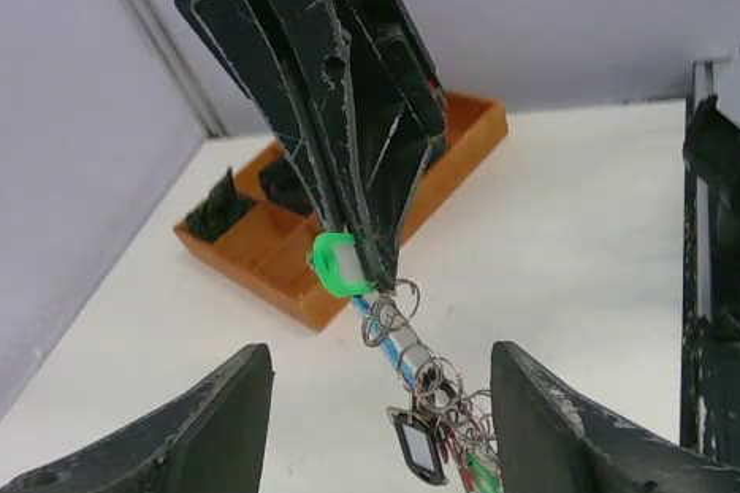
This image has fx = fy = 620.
(1) Which direction, right or left, would the green-tagged key at pixel (482, 473) need to go to end up on the other side of the green tag at pixel (335, 252) as seen by the camera? Format: JSON
Solution: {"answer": "left"}
(2) If the green tag at pixel (335, 252) is going to bump into the green-tagged key at pixel (482, 473) by moving sideways, it has to move which way in the picture, right or left? Format: JSON
Solution: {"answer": "right"}
